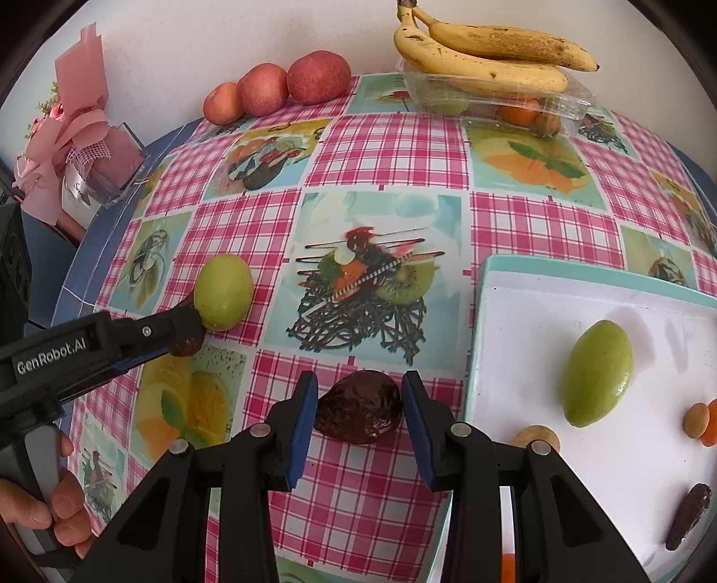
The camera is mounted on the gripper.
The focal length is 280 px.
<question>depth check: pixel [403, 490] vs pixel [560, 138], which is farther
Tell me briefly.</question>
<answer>Farther: pixel [560, 138]</answer>
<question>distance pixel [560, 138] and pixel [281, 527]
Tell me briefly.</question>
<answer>About 37.4 centimetres apart.</answer>
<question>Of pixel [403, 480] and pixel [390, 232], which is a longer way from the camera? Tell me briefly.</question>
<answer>Farther: pixel [390, 232]</answer>
